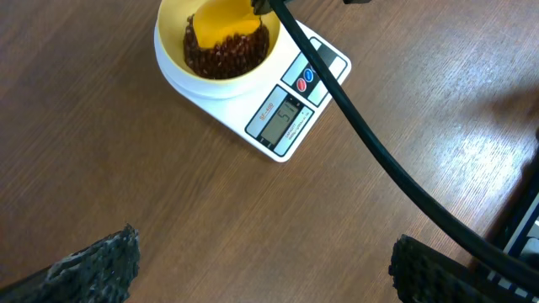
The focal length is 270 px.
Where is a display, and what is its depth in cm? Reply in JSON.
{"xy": [283, 118], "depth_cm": 31.9}
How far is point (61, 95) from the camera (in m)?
0.34
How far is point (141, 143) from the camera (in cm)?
33.4
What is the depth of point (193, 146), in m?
0.33
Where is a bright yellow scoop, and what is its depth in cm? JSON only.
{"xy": [225, 18], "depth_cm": 25.0}
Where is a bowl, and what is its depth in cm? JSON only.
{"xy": [173, 23], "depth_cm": 28.3}
